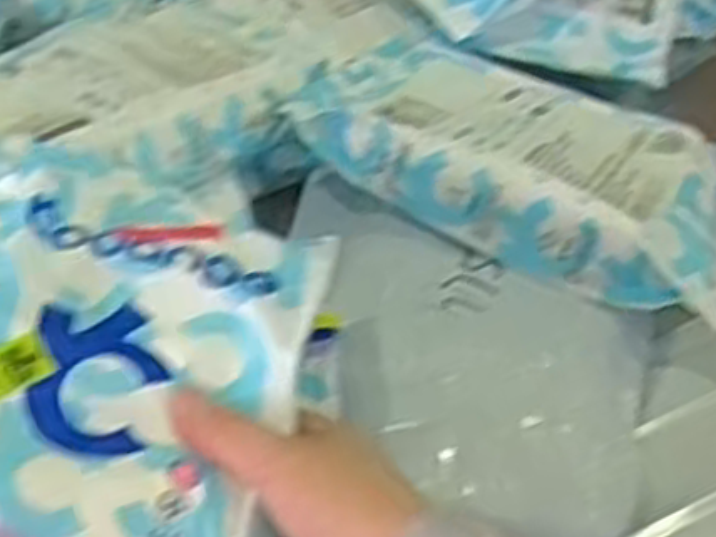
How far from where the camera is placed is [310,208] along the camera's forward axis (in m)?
0.785

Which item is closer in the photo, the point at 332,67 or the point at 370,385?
the point at 370,385

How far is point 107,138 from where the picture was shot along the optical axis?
2.258 ft

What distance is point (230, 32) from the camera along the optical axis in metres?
0.808

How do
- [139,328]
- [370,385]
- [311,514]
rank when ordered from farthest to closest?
1. [370,385]
2. [139,328]
3. [311,514]

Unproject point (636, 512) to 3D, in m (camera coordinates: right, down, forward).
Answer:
(0.146, 0.128, 0.633)

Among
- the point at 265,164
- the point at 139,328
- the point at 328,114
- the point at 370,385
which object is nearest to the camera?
the point at 139,328

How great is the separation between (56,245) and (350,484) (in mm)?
180

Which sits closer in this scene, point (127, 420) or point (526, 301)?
point (127, 420)

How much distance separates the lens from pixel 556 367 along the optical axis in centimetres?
64.7

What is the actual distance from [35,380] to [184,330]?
69 millimetres

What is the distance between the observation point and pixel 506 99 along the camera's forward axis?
79.6cm

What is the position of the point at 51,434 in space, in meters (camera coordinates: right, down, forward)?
(-0.124, 0.067, 0.491)

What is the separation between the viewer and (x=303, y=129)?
2.406 ft

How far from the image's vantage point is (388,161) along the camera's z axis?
701 mm

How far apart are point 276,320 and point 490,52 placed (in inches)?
15.12

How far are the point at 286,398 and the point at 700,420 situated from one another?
1.100ft

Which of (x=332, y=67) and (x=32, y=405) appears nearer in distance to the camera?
(x=32, y=405)

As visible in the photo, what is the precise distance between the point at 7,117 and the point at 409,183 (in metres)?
0.249

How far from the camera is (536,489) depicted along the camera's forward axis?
614mm

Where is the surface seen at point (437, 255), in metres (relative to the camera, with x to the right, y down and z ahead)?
(0.047, -0.008, 0.709)

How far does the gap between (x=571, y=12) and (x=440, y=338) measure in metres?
0.319

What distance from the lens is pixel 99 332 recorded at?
529 millimetres
